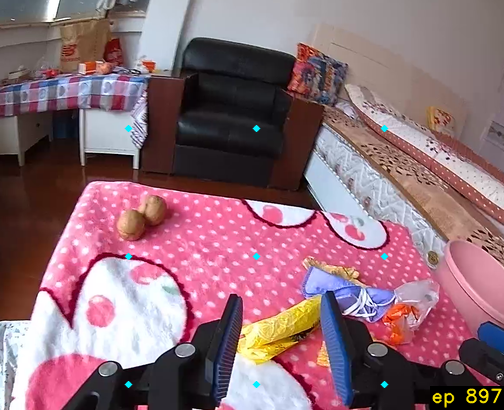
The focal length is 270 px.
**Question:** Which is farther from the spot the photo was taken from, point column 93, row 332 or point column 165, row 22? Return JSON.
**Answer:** {"estimate": "point column 165, row 22"}

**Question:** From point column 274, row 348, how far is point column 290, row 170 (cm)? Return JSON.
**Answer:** {"estimate_cm": 133.3}

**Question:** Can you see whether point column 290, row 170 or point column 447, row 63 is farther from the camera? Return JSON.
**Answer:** {"estimate": "point column 447, row 63"}

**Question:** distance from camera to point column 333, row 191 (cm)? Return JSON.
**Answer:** {"estimate_cm": 118.9}

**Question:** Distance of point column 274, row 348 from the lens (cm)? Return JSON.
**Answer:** {"estimate_cm": 19.3}

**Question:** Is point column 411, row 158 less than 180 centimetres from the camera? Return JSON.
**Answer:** {"estimate": true}

